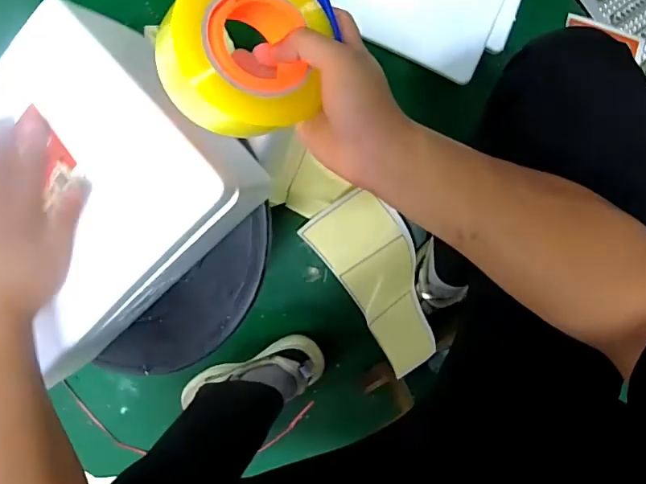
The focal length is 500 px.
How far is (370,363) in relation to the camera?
0.828 meters

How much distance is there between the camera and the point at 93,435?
96.1cm

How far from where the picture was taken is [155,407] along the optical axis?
0.922 metres

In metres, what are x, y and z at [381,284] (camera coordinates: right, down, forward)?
(0.095, 0.067, 0.789)

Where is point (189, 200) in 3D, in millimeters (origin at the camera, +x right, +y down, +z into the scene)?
(-100, -32, 362)

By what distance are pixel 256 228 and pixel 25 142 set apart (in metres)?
0.271

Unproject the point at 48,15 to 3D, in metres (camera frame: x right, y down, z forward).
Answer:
(-0.232, -0.204, 0.352)

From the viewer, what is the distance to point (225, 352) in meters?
0.887

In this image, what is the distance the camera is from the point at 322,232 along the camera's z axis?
803 millimetres

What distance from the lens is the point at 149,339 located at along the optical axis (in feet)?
1.907

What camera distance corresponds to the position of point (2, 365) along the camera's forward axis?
30.1 cm

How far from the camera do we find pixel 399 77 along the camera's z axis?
742 mm

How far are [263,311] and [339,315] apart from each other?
0.133 meters

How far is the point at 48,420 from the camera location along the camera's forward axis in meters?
0.317
